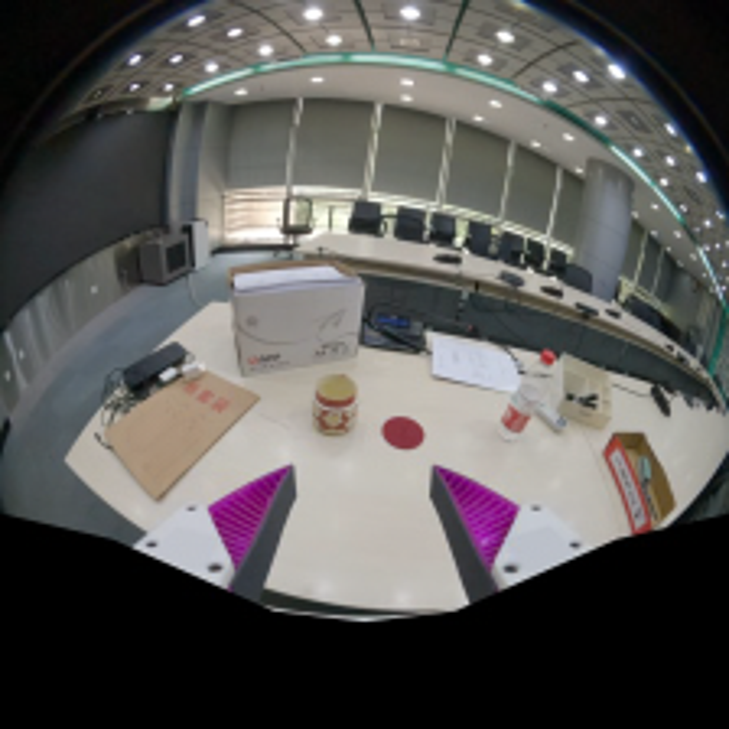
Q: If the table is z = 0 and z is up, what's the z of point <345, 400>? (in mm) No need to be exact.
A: 91
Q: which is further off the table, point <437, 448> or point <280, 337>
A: point <280, 337>
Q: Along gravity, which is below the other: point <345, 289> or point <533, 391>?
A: point <533, 391>
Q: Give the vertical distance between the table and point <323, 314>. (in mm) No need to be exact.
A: 150
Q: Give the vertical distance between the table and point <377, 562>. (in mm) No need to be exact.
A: 0
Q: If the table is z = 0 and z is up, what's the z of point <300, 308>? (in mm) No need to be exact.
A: 171
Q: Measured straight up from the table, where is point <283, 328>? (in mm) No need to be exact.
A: 124
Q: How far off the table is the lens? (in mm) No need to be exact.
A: 439
